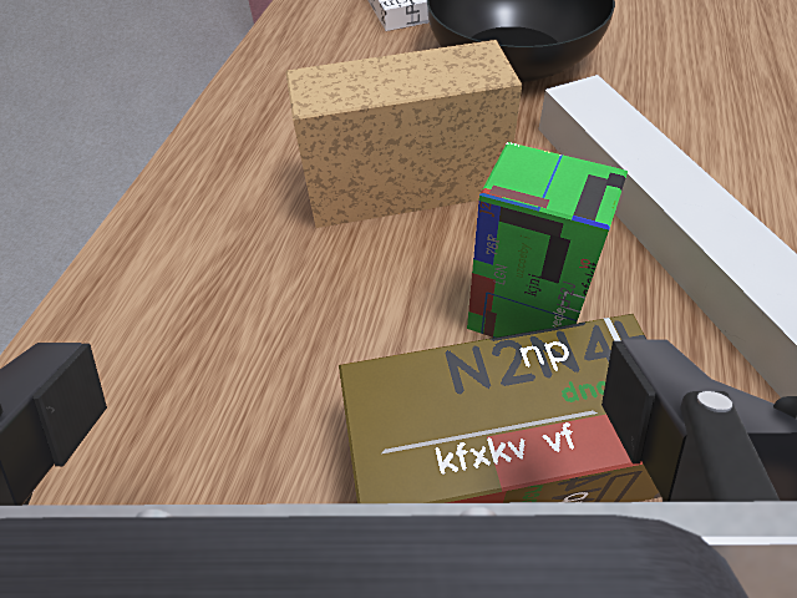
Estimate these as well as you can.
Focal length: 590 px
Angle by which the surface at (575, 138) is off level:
90 deg
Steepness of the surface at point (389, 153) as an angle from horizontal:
90 deg
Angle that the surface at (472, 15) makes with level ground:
43 deg
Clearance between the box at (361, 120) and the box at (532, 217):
4.6 centimetres
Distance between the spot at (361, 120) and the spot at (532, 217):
8.8 centimetres
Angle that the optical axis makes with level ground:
53 deg
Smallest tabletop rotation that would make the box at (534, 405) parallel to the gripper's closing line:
10 deg
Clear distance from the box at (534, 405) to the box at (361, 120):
9.5 centimetres
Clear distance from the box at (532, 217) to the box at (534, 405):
0.7 centimetres
